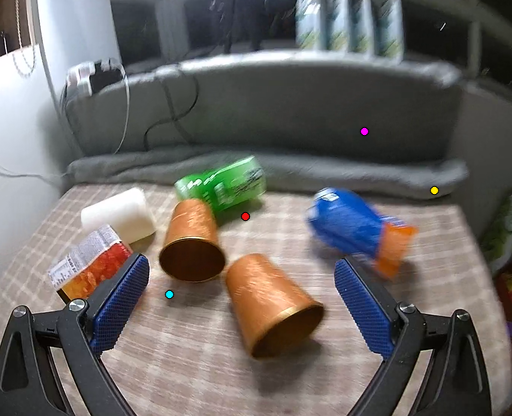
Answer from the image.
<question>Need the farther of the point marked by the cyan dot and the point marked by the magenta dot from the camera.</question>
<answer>The point marked by the magenta dot</answer>
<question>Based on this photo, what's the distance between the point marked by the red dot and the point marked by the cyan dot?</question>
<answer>~6.0 inches</answer>
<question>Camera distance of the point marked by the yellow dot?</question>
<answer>~11.7 inches</answer>
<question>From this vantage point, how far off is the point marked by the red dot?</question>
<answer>~13.2 inches</answer>
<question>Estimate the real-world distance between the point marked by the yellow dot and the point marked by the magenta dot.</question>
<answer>~6.1 inches</answer>
